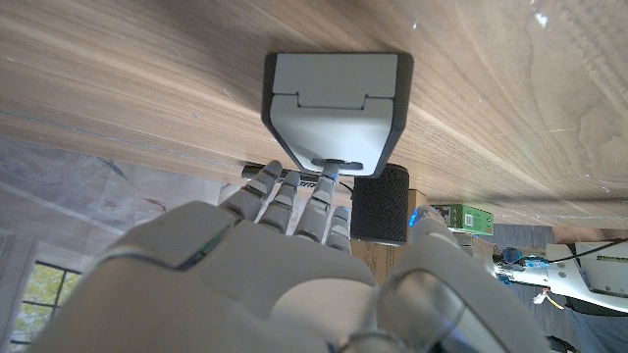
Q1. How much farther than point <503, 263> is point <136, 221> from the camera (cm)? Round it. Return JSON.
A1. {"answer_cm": 10}

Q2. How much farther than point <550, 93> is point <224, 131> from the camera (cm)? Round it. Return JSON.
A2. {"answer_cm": 13}

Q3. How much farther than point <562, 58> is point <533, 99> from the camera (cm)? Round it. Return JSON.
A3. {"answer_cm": 3}

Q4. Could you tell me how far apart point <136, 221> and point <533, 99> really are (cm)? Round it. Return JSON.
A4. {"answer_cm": 74}

